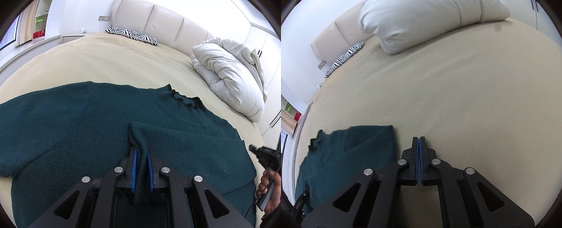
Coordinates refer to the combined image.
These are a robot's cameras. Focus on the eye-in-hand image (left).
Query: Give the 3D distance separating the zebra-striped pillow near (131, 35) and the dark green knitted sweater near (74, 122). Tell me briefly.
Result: They're about 115.4 cm apart.
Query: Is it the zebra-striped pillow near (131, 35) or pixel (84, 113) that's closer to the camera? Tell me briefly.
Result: The nearer one is pixel (84, 113).
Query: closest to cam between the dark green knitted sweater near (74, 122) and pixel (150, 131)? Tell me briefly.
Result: The dark green knitted sweater near (74, 122).
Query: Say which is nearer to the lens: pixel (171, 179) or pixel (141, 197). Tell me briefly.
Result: Pixel (171, 179).
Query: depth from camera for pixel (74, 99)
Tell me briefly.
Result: Looks like 13.5 cm.
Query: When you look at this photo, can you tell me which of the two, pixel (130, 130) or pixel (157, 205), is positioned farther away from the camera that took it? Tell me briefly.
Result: Pixel (130, 130) sits farther back.
